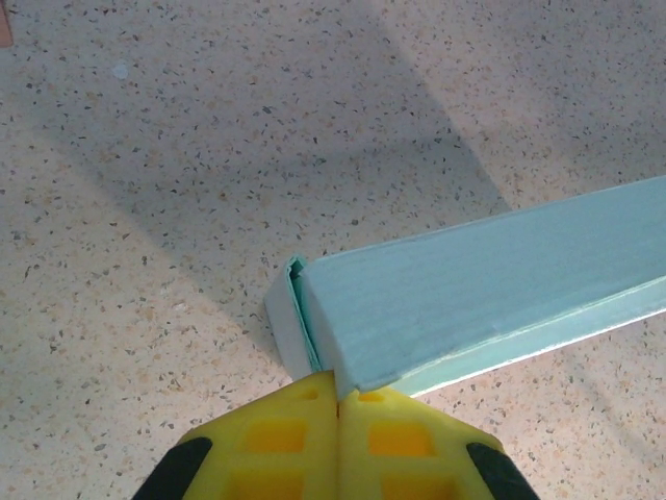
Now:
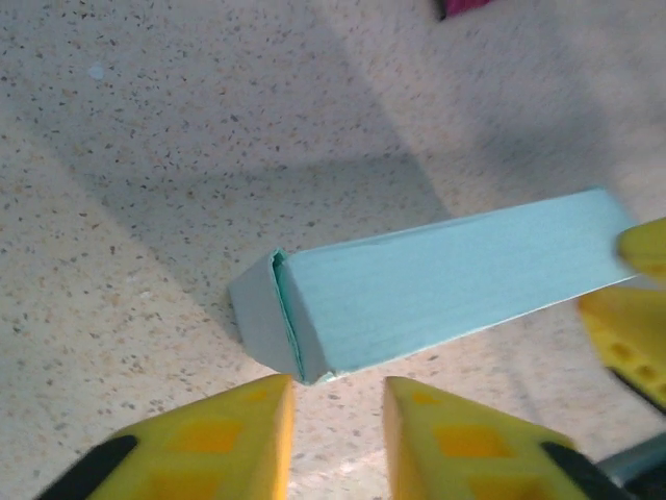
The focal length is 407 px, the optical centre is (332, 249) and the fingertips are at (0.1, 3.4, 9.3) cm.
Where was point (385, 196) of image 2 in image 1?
[437, 186]
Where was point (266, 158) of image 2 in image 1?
[304, 152]
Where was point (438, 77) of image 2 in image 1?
[494, 46]
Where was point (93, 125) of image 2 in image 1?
[119, 128]
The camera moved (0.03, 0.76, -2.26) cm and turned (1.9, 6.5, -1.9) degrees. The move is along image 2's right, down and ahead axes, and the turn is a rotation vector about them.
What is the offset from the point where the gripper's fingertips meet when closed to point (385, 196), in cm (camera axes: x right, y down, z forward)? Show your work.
Same point in image 1: (437, 186)
Lens distortion: small
Without the rotation = (437, 186) rotated by (-1.9, -6.5, 1.9) degrees = (390, 204)
Shift in y = 204 - 196 = 8 px, too small to triangulate
Estimated depth ≈ 25.6 cm
Right of the camera = (x - centre x) × depth / focal length = (385 - 332) × 25.6 / 407 = 3.3 cm
Down from the camera = (y - centre y) × depth / focal length = (196 - 249) × 25.6 / 407 = -3.3 cm
Offset = (right, down, depth) - fingertips = (3.3, -3.3, 25.6) - (0.1, 3.4, 9.3) = (3.2, -6.7, 16.3) cm
Between the fingers? no
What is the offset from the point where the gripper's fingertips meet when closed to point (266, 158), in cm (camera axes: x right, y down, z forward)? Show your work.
Same point in image 1: (304, 152)
Lens distortion: small
Without the rotation = (304, 152) rotated by (-1.9, -6.5, 1.9) degrees = (260, 163)
Shift in x = 260 - 266 = -6 px, too small to triangulate
Estimated depth ≈ 23.4 cm
Right of the camera = (x - centre x) × depth / focal length = (266 - 332) × 23.4 / 407 = -3.8 cm
Down from the camera = (y - centre y) × depth / focal length = (158 - 249) × 23.4 / 407 = -5.2 cm
Offset = (right, down, depth) - fingertips = (-3.8, -5.2, 23.4) - (0.1, 3.4, 9.3) = (-3.9, -8.6, 14.1) cm
Between the fingers? no
